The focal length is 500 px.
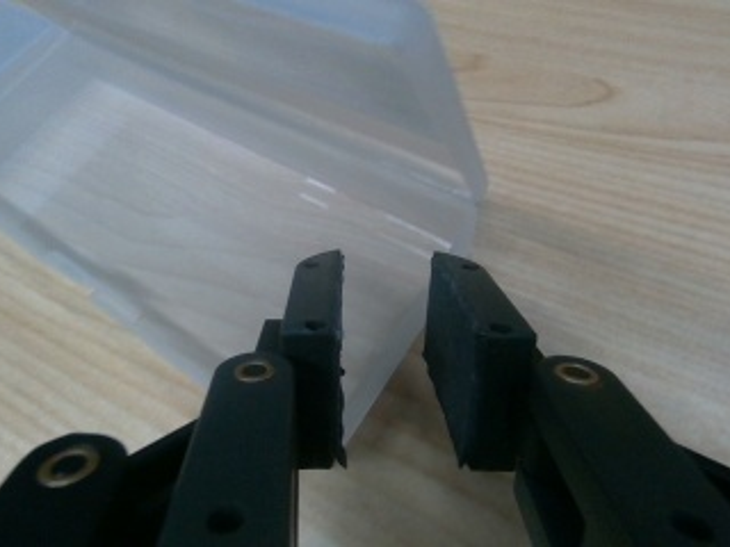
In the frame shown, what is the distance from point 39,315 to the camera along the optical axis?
147 millimetres

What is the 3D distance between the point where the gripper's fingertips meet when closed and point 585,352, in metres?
0.052

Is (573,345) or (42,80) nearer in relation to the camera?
(573,345)

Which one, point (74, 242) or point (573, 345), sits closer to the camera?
point (573, 345)

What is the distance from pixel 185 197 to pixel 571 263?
0.385ft

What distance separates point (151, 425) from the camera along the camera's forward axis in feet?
0.412

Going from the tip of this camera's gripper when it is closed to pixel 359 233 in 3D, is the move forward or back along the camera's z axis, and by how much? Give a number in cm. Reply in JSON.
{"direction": "forward", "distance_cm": 2.4}

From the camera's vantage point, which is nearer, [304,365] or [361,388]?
[304,365]

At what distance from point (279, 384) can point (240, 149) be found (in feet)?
0.382

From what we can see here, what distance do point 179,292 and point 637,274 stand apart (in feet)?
0.408

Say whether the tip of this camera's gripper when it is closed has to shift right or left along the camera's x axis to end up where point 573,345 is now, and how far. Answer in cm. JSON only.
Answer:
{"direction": "right", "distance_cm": 4.8}

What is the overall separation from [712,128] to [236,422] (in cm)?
15.4

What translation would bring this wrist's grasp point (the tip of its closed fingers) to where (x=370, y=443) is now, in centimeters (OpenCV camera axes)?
(-0.1, 3.4, 0.5)

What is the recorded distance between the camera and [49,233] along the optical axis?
0.161 metres

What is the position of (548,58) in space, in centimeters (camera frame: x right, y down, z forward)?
(6.0, -7.1, 16.6)

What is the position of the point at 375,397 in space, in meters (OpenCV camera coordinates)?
(0.002, 0.030, 0.121)

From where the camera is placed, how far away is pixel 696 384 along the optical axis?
0.115 m

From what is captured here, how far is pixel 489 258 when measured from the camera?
0.136 meters

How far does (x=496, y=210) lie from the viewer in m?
0.139

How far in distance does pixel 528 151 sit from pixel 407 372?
0.253ft

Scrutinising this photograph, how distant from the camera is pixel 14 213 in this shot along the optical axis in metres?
0.168

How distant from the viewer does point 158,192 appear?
6.36 inches

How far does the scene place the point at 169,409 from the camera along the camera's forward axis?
0.420 ft

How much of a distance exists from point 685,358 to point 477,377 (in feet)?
0.230

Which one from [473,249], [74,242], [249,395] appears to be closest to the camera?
[249,395]

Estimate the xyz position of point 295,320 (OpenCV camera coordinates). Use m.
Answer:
(-0.011, 0.007, 0.076)

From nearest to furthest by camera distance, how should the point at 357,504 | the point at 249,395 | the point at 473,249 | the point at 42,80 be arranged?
the point at 249,395, the point at 357,504, the point at 473,249, the point at 42,80
